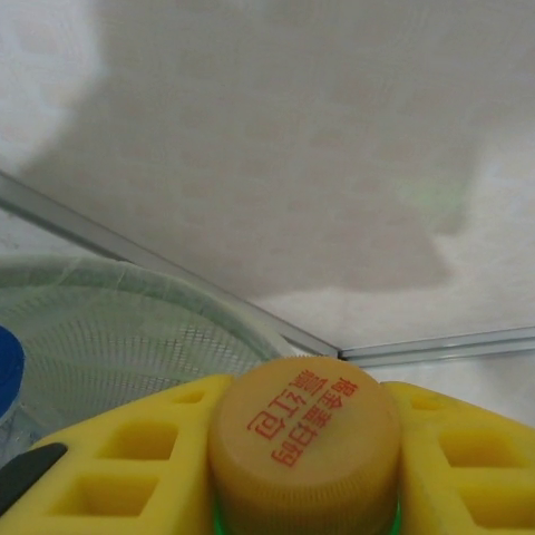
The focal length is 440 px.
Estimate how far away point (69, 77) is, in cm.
28.2
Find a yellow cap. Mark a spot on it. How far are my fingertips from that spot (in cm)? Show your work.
Where the fingertips would meet: pixel (308, 401), depth ≈ 9.5 cm
Yellow cap: pixel (303, 431), depth ≈ 7.0 cm
Forward = object depth − fingertip depth = 7.0 − 9.5 = -2.5 cm
Right of the fingertips ≈ -0.1 cm
Down from the fingertips ≈ -0.3 cm
Total distance = √(forward² + right² + down²) = √((-2.5)² + (-0.1)² + (-0.3)²) = 2.5 cm
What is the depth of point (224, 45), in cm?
25.1
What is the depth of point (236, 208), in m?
0.411
